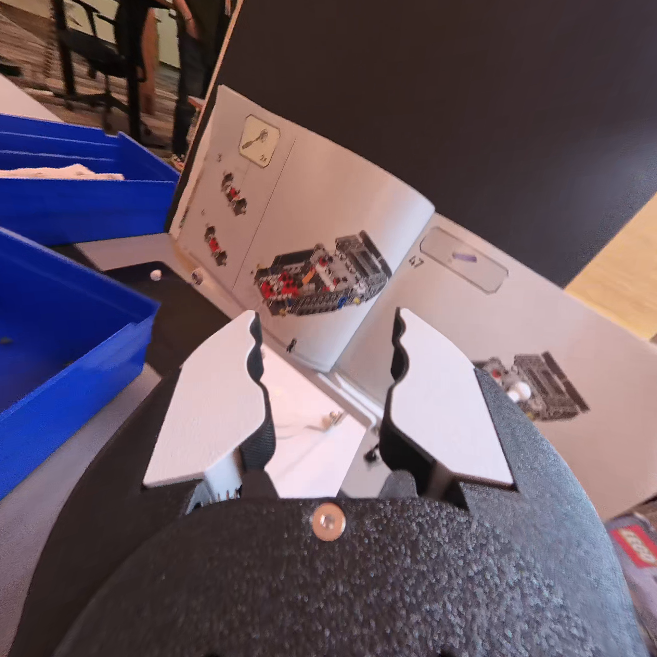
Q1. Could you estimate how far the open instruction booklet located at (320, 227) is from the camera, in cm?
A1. Roughly 17.2 centimetres.

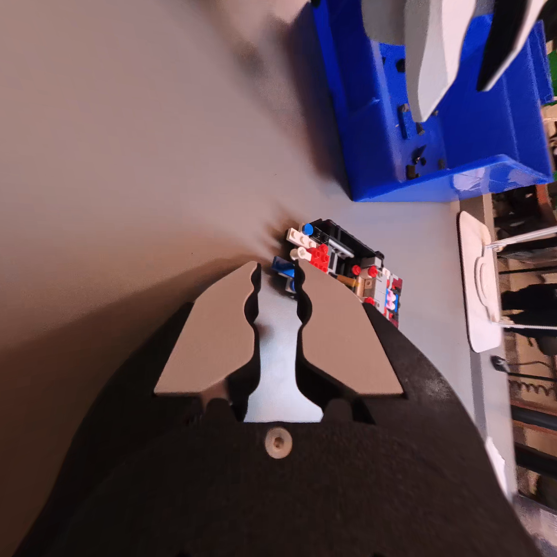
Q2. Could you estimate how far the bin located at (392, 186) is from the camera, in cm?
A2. Roughly 16.8 centimetres.

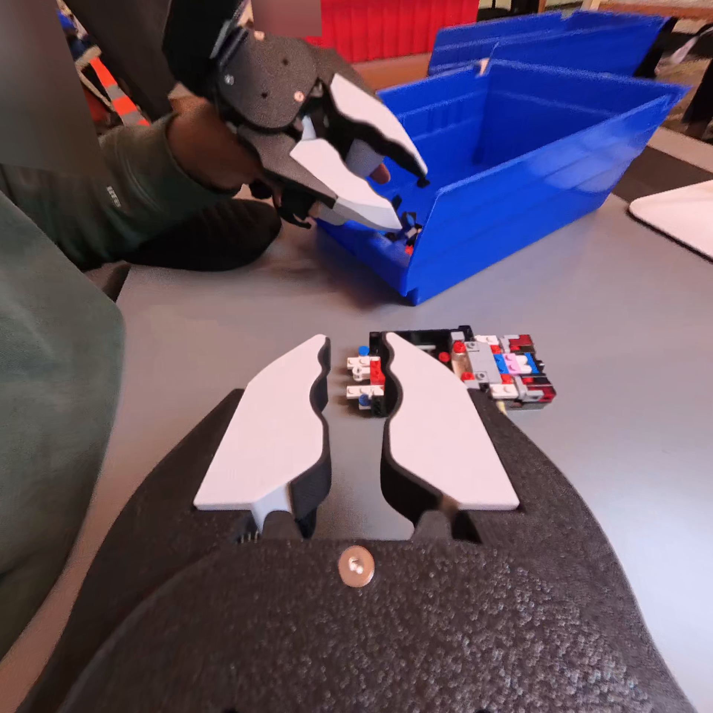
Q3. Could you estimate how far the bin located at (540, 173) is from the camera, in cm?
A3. Roughly 21.6 centimetres.

